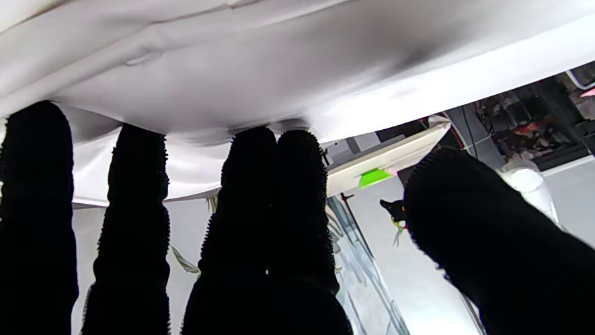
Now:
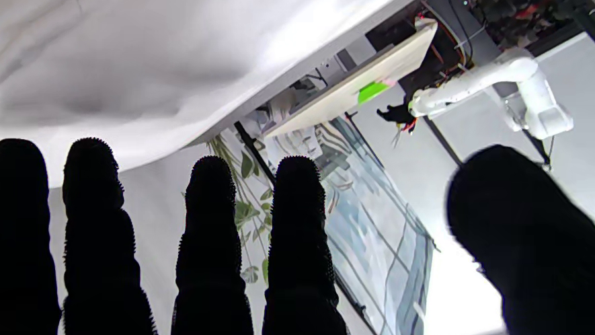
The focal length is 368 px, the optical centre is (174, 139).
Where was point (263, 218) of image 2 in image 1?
hidden
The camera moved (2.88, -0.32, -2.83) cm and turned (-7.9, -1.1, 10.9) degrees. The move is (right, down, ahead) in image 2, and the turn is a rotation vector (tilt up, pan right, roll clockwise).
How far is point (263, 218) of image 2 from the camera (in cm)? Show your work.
Same point in image 1: hidden, so can't triangulate
Depth ≈ 101.0 cm
